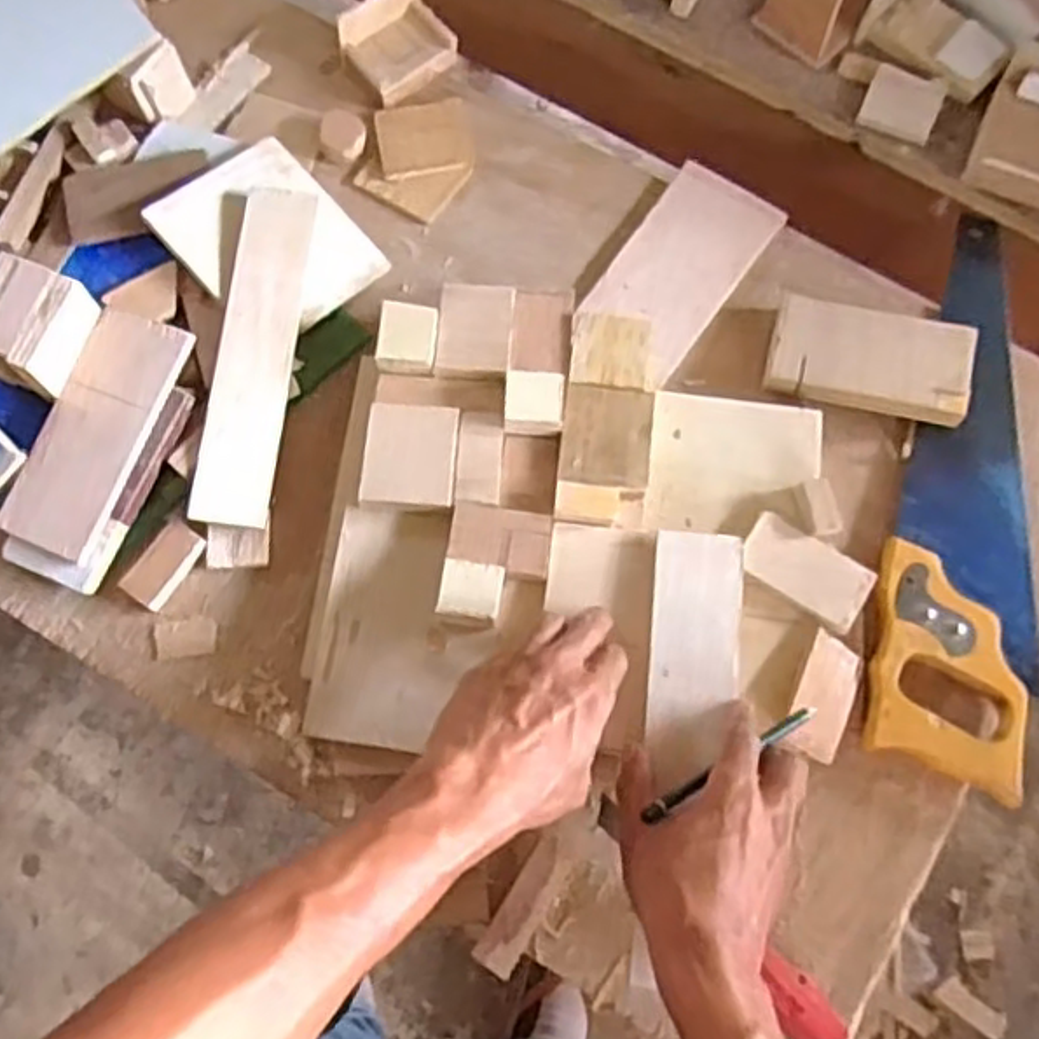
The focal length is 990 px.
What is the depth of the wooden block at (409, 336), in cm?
66.7
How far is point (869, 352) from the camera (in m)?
0.673
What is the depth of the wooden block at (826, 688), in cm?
61.5
